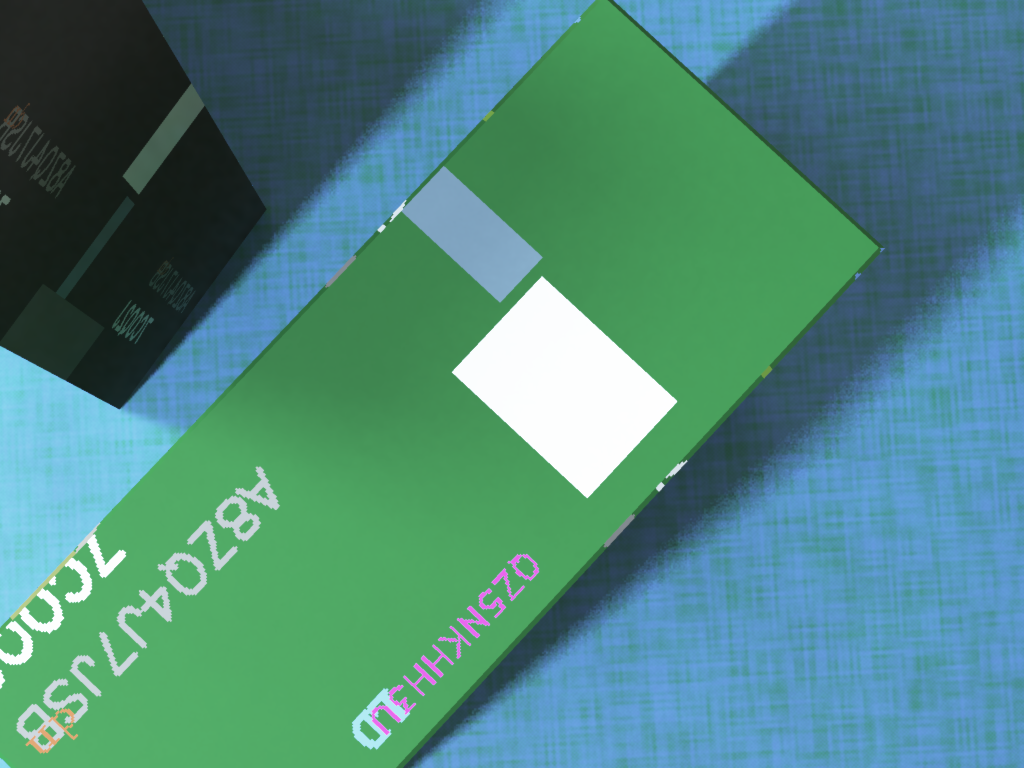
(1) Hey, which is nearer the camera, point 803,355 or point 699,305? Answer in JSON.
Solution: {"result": "point 699,305"}
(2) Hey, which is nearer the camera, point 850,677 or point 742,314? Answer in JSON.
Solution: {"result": "point 742,314"}
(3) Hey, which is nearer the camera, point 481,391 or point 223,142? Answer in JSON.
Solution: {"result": "point 481,391"}
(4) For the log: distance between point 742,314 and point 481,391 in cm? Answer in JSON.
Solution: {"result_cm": 4.4}
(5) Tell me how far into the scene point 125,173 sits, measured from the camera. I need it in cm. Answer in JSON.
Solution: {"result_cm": 46.4}
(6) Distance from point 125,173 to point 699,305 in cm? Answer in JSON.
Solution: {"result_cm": 13.1}
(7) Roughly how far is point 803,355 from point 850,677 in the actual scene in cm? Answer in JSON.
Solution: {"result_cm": 8.0}
